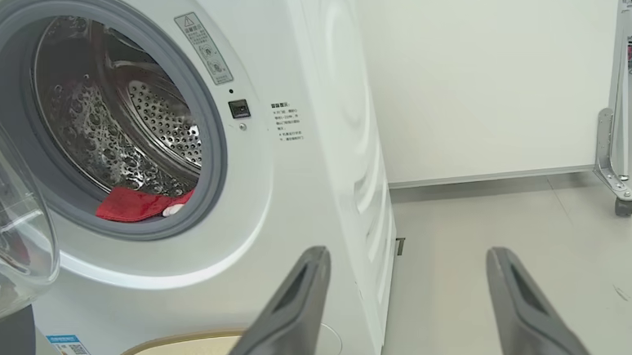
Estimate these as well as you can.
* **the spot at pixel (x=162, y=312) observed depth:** 67.6 cm
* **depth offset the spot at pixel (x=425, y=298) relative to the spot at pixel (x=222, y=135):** 26.7 cm
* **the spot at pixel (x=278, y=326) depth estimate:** 8.4 cm
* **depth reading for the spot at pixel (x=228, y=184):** 57.6 cm
